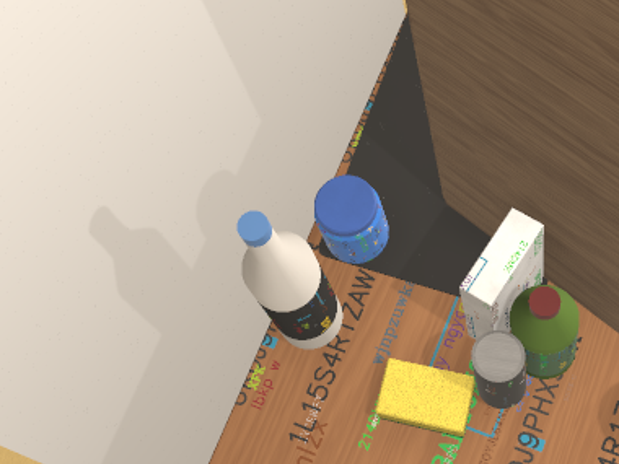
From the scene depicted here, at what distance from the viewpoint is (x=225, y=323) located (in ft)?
6.779

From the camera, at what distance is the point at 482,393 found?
4.017ft

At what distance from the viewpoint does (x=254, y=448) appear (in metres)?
1.296

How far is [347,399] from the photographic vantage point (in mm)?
1296

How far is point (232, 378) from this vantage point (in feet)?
7.214

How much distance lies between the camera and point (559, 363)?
121.3 centimetres

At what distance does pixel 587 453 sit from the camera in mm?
1230

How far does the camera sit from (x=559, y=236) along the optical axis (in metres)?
1.148

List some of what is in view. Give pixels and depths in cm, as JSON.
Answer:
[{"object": "bottle", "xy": [546, 329], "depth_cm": 113.4}]
